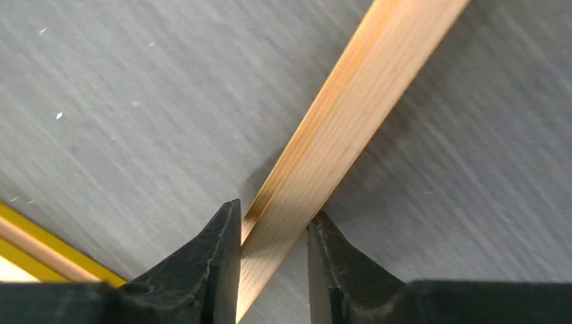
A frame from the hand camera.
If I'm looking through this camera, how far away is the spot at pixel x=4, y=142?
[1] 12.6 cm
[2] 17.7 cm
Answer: [2] 17.7 cm
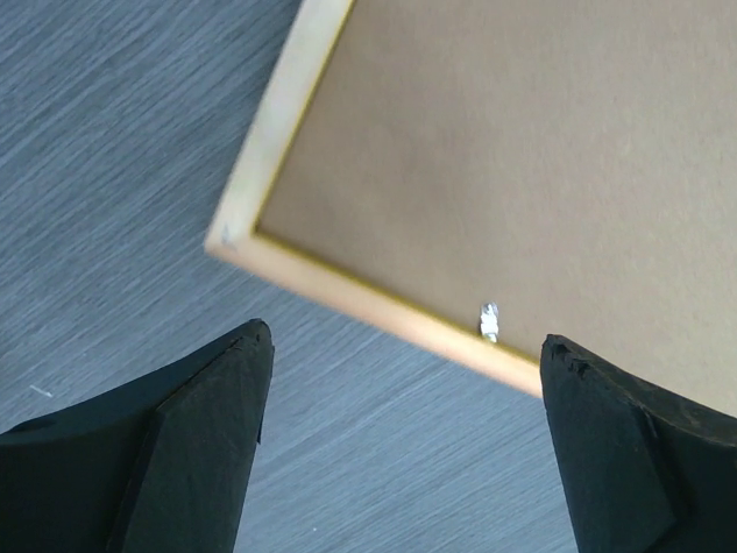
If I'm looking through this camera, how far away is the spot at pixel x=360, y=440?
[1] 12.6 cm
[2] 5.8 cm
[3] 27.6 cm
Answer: [3] 27.6 cm
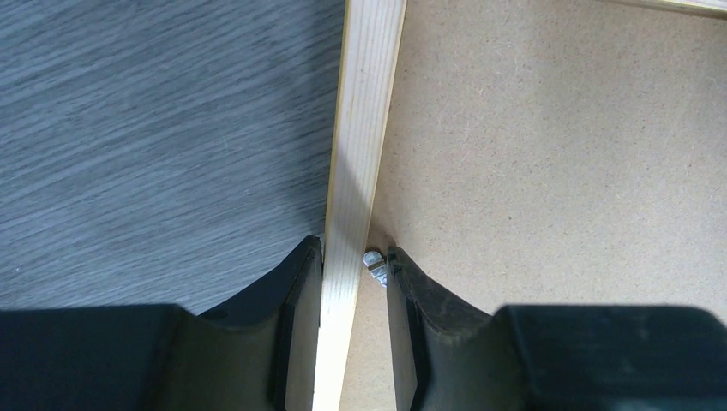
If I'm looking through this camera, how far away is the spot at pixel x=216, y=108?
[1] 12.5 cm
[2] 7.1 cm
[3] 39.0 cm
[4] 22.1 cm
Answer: [1] 12.5 cm
